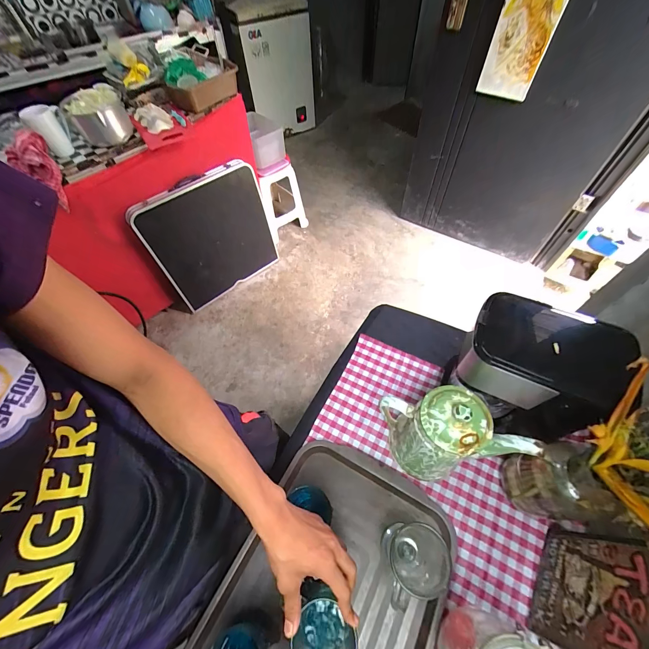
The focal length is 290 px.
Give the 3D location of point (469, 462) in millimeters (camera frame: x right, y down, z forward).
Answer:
(269, 255, 545)

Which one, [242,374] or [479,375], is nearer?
[479,375]

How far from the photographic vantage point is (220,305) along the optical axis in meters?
1.560

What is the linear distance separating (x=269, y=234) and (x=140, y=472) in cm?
135.5

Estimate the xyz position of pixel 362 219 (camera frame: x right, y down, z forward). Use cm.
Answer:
(23.4, -64.5, 181.6)

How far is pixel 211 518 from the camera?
0.353m

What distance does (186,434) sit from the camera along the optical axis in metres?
0.325

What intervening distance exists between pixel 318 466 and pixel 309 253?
52.68 inches

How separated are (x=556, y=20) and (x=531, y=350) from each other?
1566mm

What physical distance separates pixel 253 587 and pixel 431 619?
0.894 feet

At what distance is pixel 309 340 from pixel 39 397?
1260mm

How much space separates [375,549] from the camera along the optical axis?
0.487 m

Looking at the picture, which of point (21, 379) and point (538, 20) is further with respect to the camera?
point (538, 20)

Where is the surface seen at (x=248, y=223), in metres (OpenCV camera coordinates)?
(-0.370, -0.491, 1.439)

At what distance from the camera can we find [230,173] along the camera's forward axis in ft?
4.082

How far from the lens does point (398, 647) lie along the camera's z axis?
42.0 cm

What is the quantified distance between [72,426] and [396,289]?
4.882ft

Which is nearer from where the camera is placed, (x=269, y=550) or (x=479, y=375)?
(x=269, y=550)

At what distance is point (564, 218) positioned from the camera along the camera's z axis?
1399 millimetres

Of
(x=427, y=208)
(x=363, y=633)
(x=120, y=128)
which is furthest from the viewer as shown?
(x=427, y=208)

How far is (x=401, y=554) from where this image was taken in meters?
0.446

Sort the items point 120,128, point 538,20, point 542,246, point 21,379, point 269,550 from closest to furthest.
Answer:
point 21,379 < point 269,550 < point 120,128 < point 538,20 < point 542,246

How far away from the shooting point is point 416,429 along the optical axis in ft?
1.450
